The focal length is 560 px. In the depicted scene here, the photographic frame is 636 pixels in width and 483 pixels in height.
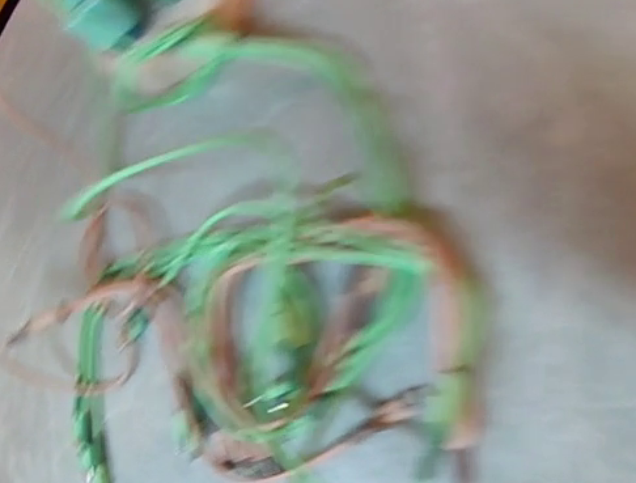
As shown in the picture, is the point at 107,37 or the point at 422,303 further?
the point at 107,37

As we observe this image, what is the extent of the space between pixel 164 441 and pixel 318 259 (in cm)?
12.7

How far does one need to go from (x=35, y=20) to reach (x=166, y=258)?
29.3cm

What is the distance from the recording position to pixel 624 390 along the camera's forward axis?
7.27 inches

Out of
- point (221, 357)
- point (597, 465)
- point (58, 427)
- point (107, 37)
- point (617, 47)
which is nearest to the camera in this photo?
point (597, 465)

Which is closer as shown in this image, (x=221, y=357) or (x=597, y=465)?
(x=597, y=465)

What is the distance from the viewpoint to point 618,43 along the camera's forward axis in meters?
0.21

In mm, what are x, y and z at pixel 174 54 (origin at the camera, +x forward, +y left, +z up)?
(291, 81, 107)

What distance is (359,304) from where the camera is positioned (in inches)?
9.33

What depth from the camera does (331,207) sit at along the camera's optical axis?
9.88 inches

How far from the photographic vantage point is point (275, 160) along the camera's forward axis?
26.8 cm

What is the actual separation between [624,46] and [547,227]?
0.310 feet

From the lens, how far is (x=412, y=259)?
22.9cm

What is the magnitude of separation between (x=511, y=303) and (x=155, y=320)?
0.18 metres

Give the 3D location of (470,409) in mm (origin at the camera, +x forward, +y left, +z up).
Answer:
(209, -61, -67)

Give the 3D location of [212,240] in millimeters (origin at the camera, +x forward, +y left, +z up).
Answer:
(275, 53, 1)

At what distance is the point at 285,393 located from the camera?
23.3cm

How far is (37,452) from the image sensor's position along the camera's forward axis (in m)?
0.31

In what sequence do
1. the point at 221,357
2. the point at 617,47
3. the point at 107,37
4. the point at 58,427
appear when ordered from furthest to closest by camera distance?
the point at 58,427
the point at 107,37
the point at 221,357
the point at 617,47

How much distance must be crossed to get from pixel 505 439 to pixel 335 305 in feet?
0.30

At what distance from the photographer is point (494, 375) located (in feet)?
0.68

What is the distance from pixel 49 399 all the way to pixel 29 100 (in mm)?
230

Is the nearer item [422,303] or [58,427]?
[422,303]
